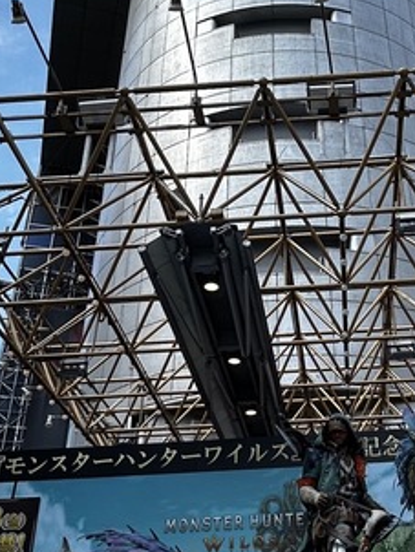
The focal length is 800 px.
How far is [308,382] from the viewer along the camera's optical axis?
14.1 m

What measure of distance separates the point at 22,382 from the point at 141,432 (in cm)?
1518

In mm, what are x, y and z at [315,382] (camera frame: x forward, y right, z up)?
(14475, 1946, -1906)

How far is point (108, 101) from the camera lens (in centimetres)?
1007

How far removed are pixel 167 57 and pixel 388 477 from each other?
12677mm

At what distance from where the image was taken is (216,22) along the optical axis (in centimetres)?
1935

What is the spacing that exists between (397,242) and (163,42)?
10760 millimetres

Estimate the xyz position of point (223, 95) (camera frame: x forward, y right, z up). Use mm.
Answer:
(17999, 372, 4086)

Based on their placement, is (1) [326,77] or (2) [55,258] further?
(2) [55,258]

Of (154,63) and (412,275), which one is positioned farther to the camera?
(154,63)

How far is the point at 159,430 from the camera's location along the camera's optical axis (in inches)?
587

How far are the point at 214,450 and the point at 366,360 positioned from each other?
450 centimetres

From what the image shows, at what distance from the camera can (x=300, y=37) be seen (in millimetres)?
18719

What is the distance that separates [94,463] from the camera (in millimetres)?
11419

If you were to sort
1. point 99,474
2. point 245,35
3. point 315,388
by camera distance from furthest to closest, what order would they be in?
point 245,35, point 315,388, point 99,474

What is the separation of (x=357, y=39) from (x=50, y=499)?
42.2ft

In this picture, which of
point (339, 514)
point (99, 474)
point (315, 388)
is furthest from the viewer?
point (315, 388)

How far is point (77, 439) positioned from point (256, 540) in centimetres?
755

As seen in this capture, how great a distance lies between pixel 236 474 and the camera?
1098 centimetres

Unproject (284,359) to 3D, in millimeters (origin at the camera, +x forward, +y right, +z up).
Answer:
(14908, 1429, -1520)

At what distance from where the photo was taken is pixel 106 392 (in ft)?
54.0

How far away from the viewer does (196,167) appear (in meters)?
17.5

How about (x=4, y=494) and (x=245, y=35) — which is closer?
(x=4, y=494)
